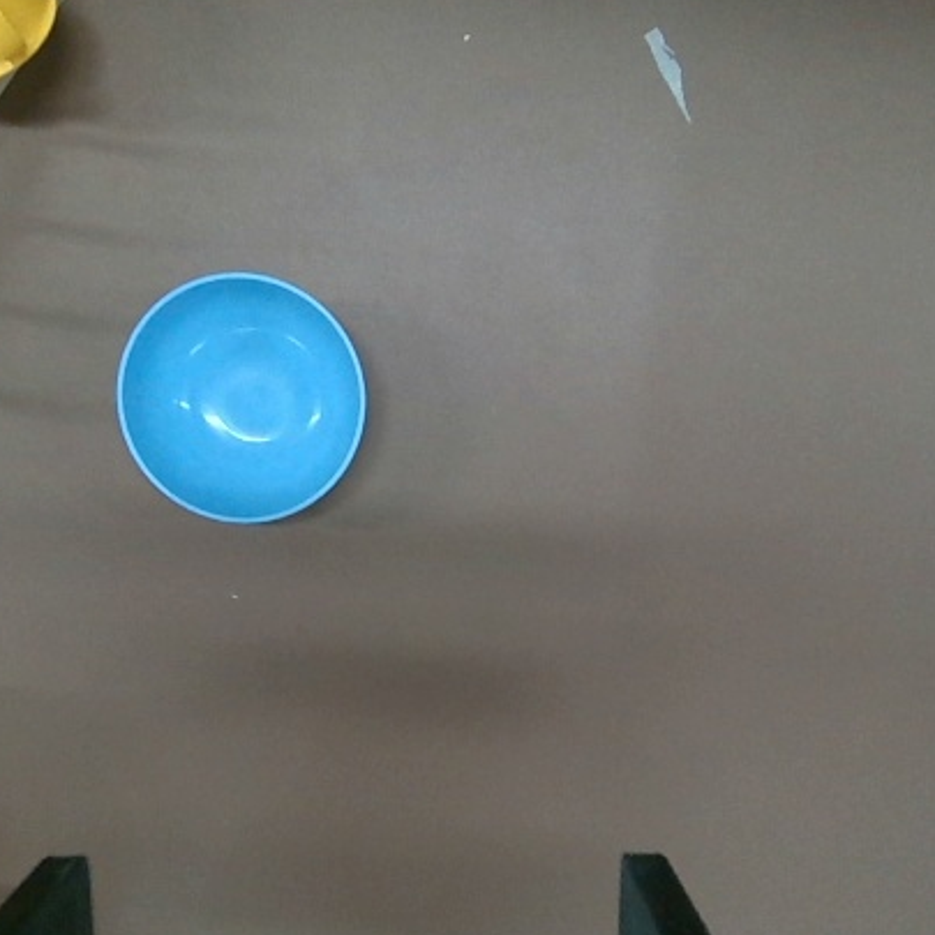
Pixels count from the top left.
Do you know how wide the blue bowl is?
=> 137 mm
What's the depth to the blue bowl?
=> 522 mm
